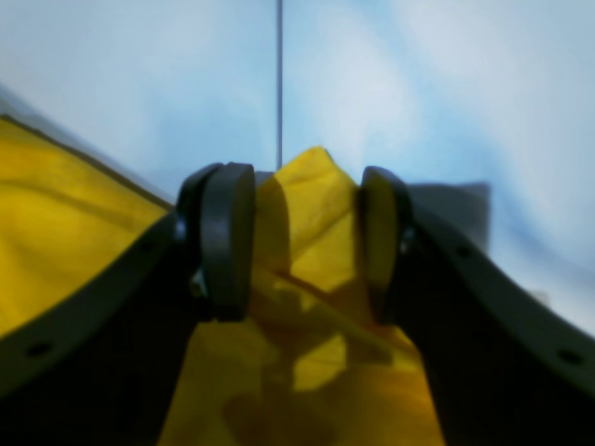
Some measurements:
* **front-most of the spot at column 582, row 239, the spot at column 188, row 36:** The spot at column 582, row 239.
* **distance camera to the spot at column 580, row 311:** 11 cm.
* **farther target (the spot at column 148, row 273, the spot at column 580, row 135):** The spot at column 580, row 135.
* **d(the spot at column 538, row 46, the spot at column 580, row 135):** 3 cm.
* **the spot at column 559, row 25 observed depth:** 10 cm.
